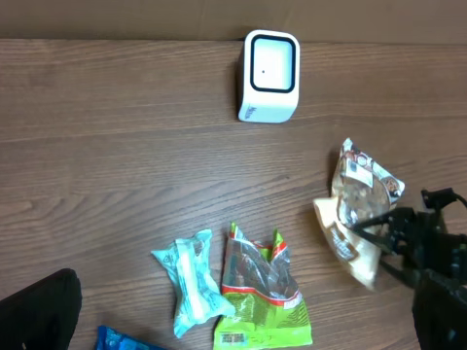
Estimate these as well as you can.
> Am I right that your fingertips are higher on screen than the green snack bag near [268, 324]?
Yes.
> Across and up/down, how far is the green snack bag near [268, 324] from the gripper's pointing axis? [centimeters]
The gripper should go 3.4 cm right and 29.8 cm down.
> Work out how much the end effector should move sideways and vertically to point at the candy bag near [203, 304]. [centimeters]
5.0 cm left and 25.3 cm down.
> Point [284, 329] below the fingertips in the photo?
Yes.
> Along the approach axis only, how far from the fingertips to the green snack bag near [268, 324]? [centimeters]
22.5 cm or so.
